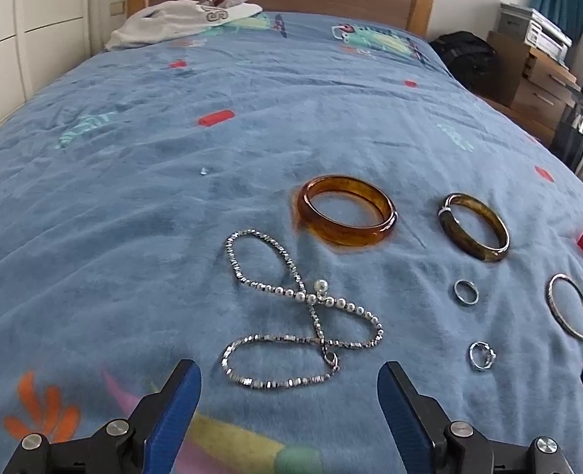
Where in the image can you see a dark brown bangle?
(475, 225)

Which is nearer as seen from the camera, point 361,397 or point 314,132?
point 361,397

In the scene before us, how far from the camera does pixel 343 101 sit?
441mm

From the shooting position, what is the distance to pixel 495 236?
0.244 metres

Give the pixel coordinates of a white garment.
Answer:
(179, 20)

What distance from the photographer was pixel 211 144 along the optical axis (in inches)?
11.46

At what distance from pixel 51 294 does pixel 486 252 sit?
0.314 meters

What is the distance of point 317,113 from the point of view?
0.383 metres

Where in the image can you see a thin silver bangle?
(569, 306)

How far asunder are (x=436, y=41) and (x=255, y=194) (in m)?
1.774

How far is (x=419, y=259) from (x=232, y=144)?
19.9cm

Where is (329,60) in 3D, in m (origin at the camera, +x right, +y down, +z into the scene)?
(0.097, -0.457, 0.717)

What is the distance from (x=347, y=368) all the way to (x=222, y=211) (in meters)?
0.135

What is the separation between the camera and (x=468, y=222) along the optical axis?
250 millimetres

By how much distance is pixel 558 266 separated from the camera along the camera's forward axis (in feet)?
0.747

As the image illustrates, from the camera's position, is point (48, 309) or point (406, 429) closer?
point (406, 429)

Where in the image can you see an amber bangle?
(347, 210)

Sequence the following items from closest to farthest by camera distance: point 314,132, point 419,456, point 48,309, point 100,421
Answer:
point 419,456, point 100,421, point 48,309, point 314,132

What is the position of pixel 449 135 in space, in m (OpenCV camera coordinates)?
(0.239, -0.163, 0.425)

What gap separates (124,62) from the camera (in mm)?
661

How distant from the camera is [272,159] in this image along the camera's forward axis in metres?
0.280
